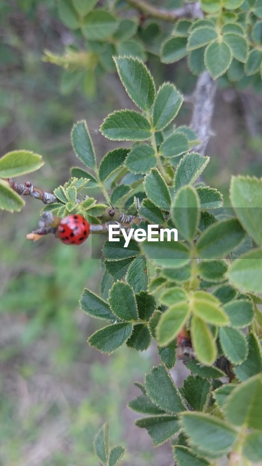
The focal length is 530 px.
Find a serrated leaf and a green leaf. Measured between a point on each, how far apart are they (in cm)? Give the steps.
Serrated leaf: pixel (186, 212), depth ≈ 10.5 cm
Green leaf: pixel (208, 433), depth ≈ 9.5 cm
Difference in the image plane ≈ 4.0 cm
Depth difference = 10.5 − 9.5 = 1.0 cm
Distance = √(difference in the image plane² + depth difference²) = √(4.0² + 1.0²) = 4.1 cm
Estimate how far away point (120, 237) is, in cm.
12.5
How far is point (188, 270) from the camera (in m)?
0.105
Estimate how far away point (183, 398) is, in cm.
11.8
